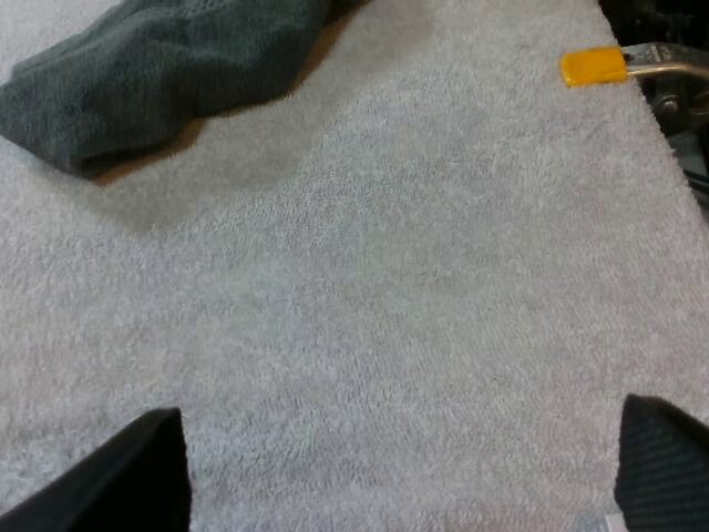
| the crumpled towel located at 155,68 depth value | 32 cm |
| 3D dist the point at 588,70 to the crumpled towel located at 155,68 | 21 cm |
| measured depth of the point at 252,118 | 35 cm |
